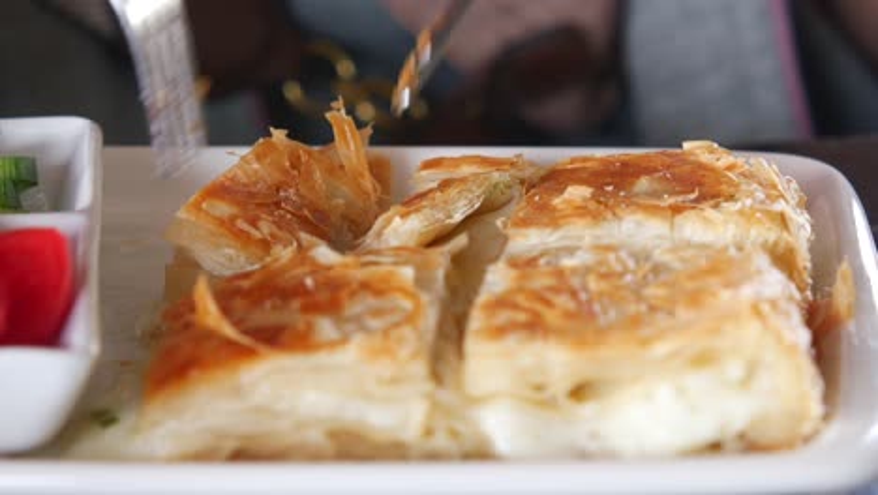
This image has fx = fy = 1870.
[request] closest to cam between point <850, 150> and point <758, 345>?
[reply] Point <758, 345>
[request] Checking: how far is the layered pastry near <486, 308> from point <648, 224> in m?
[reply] 0.056 m
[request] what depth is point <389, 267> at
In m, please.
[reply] 0.438 m
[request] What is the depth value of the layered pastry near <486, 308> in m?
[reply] 0.421 m
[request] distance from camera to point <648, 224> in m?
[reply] 0.455 m
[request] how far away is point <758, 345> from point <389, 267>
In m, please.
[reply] 0.089 m
